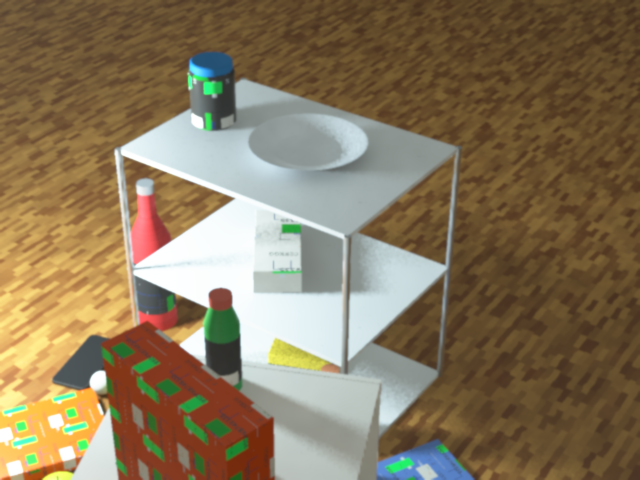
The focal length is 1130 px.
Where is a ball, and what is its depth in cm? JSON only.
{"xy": [99, 383], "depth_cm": 193.7}
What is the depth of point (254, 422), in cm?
98.7
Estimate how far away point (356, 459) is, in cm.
132.7
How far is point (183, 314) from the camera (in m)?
2.156
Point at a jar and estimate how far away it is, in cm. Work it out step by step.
Location: (212, 91)
Edges: (211, 52), (214, 130)
Apparent span = √((214 - 211)² + (130 - 52)²) = 78 px
True span ≈ 12.2 cm
Distance from the camera = focal length × true span / apparent span = 1130 × 12.2 / 78 = 176.7 cm
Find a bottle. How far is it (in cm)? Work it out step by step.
Location: (223, 337)
Edges: (204, 340), (240, 338)
Apparent span = √((240 - 204)² + (340 - 338)²) = 36 px
True span ≈ 4.5 cm
Distance from the camera = focal length × true span / apparent span = 1130 × 4.5 / 36 = 141.2 cm
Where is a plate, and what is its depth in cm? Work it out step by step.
Location: (308, 141)
Edges: (248, 142), (367, 142)
Apparent span = 367 - 248 = 119 px
True span ≈ 18.3 cm
Distance from the camera = focal length × true span / apparent span = 1130 × 18.3 / 119 = 173.8 cm
